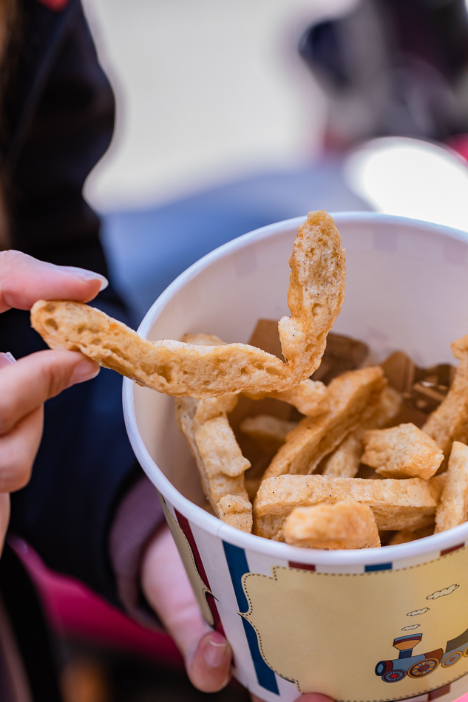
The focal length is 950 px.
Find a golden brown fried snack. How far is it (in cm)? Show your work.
Pixel: (217, 359)
Endpoints: (51, 346), (341, 304)
Apparent span = √((341 − 51)² + (346 − 304)²) = 293 px
Real span ≈ 8.5 cm
Depth = focal length × real span / apparent span = 950 × 8.5 / 293 = 27.6 cm
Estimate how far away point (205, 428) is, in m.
0.303
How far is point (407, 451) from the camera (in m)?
0.292
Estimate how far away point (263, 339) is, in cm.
34.7
